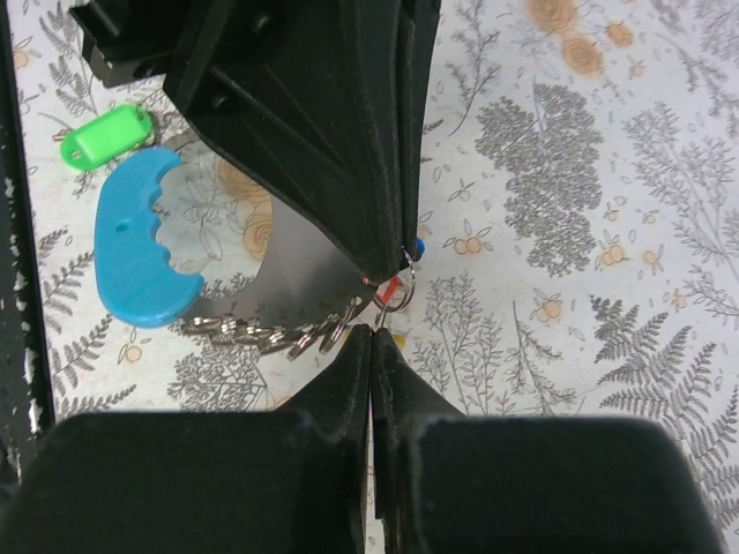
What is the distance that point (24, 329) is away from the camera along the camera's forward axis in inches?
8.56

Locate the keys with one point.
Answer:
[277, 337]

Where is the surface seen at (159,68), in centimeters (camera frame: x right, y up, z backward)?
(-5.8, 5.8, -12.1)

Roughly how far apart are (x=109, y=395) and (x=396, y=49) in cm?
20.6

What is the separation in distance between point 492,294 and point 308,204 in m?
0.154

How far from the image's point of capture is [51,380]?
0.216 metres

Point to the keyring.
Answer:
(390, 293)

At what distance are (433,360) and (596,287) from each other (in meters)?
0.114

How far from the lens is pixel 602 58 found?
1.024ft

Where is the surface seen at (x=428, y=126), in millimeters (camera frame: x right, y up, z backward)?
(34, 96, -278)

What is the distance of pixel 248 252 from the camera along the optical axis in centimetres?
24.4

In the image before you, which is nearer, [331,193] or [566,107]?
[331,193]

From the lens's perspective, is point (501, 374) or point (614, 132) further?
point (614, 132)

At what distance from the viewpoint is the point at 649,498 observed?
1.20 inches

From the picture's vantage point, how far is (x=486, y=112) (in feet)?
0.942

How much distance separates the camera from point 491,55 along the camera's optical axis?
29.6 centimetres

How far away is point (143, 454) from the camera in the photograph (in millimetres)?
32

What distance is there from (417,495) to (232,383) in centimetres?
21.4

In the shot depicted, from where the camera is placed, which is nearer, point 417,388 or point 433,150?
point 417,388
